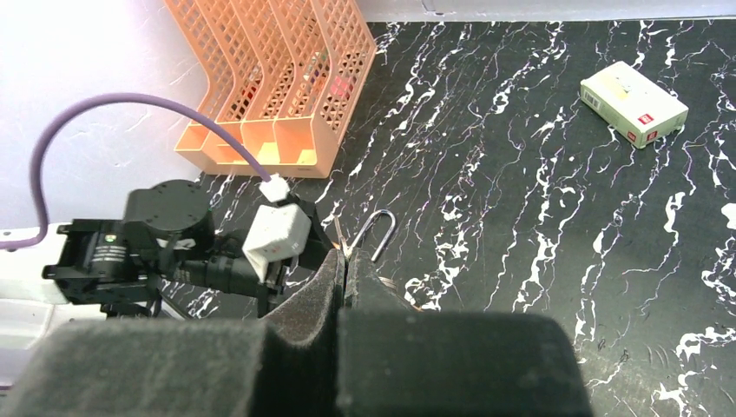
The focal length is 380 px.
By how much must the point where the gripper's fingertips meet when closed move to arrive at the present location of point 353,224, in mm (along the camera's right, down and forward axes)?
(-16, 1, 440)

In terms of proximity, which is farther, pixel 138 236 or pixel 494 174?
pixel 494 174

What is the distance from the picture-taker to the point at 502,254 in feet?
1.547

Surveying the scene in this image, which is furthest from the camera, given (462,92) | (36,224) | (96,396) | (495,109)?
(36,224)

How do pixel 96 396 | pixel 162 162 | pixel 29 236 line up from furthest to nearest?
pixel 162 162
pixel 29 236
pixel 96 396

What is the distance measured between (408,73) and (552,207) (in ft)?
1.236

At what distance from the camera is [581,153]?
1.610 feet

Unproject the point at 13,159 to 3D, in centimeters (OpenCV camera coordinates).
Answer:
(-59.2, -8.8, 62.1)

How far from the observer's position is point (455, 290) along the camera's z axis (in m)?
0.475

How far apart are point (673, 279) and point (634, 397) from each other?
0.420 ft

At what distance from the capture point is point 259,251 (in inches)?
12.99

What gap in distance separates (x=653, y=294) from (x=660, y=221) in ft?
0.281

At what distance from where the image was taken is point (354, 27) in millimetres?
700

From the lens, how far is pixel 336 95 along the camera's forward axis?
66.3 centimetres

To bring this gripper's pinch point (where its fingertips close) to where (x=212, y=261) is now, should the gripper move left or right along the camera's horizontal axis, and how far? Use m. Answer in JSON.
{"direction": "left", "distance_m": 0.144}

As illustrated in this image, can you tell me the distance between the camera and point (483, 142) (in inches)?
22.12

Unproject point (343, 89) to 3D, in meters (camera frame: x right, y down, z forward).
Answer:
(-0.046, -0.223, 0.679)

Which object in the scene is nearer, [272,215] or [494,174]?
[272,215]

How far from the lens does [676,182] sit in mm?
428

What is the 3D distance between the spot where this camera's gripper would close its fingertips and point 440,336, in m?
0.118

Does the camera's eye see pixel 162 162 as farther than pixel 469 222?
Yes

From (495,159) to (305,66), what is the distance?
450 millimetres

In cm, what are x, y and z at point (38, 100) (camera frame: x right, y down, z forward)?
(-55.3, -18.8, 62.3)

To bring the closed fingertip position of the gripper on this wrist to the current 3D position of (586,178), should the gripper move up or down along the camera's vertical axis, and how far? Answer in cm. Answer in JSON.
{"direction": "up", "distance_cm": 6.0}

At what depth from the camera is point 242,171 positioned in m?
0.746

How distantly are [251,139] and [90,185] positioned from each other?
32.7cm

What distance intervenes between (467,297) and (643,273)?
0.189 m
